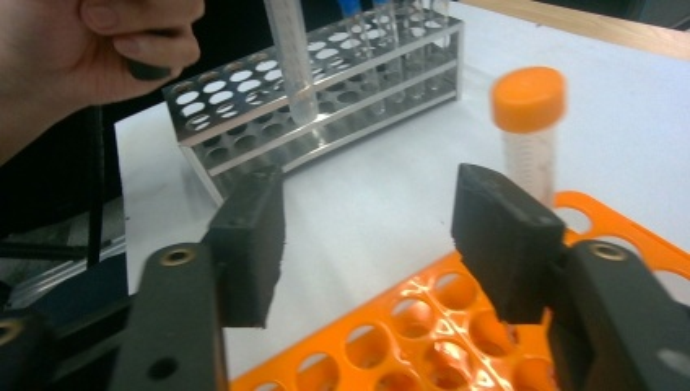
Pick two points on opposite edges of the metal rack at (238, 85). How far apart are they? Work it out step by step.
Physical size ~ 24.1 cm
Edges: (183, 149), (461, 33)
Apparent size = sqrt((461 - 183)**2 + (149 - 33)**2) = 301 px
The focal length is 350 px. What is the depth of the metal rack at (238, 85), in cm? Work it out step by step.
Depth = focal length * physical size / apparent size = 350 * 24.1 / 301 = 28.0 cm
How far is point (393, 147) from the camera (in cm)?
30.6
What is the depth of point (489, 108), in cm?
32.1
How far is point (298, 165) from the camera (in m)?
0.297
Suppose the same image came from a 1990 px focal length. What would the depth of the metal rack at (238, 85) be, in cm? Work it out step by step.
Depth = focal length * physical size / apparent size = 1990 * 24.1 / 301 = 159.3 cm
